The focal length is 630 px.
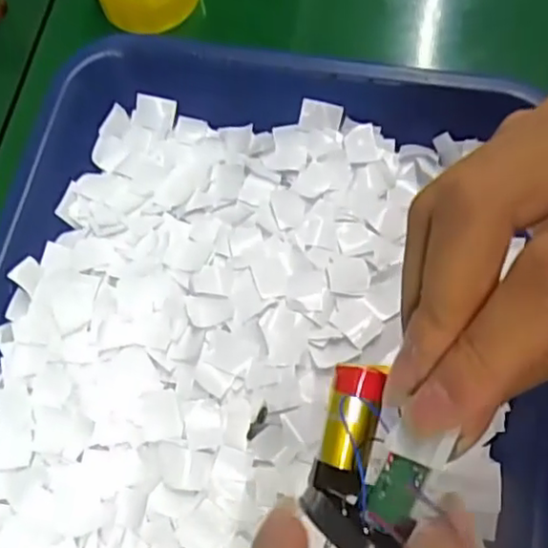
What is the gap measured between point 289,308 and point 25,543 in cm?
14.8

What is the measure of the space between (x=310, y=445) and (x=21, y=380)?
12.7 cm

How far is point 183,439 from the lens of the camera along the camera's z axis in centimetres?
25.4

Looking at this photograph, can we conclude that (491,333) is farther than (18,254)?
No

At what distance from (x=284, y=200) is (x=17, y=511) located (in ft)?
0.59

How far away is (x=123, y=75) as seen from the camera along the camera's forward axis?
32.3 cm

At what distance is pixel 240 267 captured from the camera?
27.4 centimetres

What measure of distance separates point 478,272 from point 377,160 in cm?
17.8

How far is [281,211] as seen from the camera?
0.29m

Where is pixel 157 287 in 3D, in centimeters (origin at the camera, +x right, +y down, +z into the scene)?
(-5.1, 0.6, 27.4)

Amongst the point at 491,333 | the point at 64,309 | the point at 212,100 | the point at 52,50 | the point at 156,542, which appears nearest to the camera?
the point at 491,333

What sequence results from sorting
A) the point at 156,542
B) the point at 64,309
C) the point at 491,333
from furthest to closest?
1. the point at 64,309
2. the point at 156,542
3. the point at 491,333

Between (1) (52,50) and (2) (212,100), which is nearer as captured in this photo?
(2) (212,100)

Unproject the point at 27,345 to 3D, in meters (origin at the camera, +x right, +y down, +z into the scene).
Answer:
(-0.107, 0.031, 0.272)

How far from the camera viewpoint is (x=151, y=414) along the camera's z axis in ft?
0.85

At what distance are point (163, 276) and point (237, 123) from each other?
0.10m

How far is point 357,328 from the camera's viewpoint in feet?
0.85

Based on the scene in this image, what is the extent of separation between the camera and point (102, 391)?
26.1 centimetres

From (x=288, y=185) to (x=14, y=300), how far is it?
13.6 cm

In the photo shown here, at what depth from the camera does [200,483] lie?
25.1 cm

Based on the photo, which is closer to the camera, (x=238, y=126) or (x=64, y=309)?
(x=64, y=309)

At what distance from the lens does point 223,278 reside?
271mm

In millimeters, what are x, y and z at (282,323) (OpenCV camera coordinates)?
(3, 21, 264)
